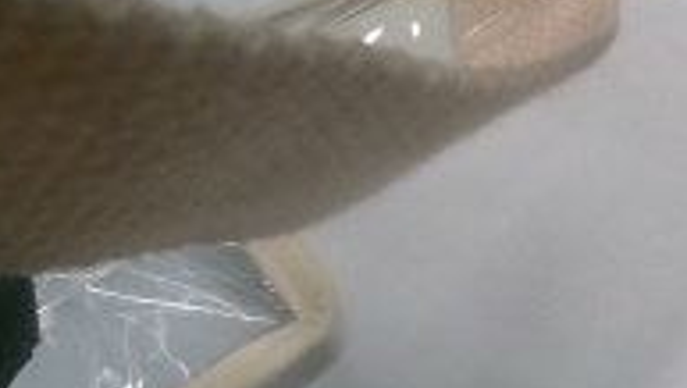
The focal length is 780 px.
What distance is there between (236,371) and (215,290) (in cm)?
2.4

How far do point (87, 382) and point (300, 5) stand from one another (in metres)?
0.151

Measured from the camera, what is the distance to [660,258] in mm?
215

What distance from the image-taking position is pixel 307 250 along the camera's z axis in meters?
0.190

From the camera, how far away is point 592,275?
0.673 feet

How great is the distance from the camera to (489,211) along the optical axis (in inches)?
8.37

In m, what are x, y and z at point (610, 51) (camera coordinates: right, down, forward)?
(0.096, -0.052, 0.280)

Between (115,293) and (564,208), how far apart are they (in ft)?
0.409

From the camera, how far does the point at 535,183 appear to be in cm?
22.4

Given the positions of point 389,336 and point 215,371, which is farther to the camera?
point 389,336

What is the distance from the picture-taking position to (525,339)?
0.611ft

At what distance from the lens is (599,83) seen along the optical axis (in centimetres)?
26.5

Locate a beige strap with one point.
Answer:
(5, 133)

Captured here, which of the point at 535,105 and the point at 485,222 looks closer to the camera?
the point at 485,222

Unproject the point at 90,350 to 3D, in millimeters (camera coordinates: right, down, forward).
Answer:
(-51, 31, 156)

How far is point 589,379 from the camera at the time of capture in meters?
0.183

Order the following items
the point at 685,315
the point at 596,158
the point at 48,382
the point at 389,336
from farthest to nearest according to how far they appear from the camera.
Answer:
the point at 596,158, the point at 685,315, the point at 389,336, the point at 48,382

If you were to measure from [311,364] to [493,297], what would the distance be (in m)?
0.051
